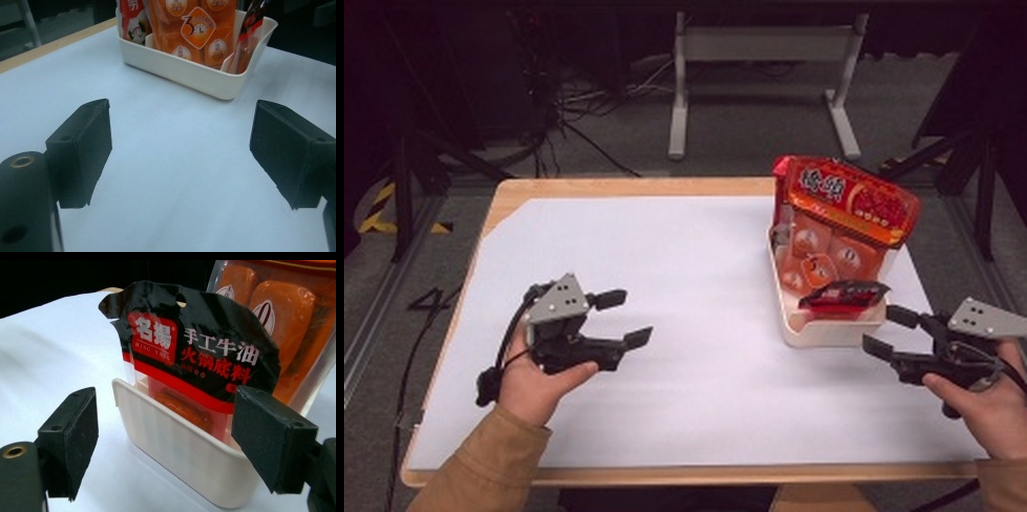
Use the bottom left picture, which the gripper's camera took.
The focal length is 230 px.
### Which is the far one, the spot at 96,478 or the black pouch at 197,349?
the spot at 96,478

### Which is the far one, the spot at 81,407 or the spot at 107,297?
the spot at 107,297

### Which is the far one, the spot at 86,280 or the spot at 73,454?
the spot at 86,280

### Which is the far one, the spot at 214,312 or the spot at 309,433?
the spot at 214,312

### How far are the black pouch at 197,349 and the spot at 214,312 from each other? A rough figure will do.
About 1 in apart.

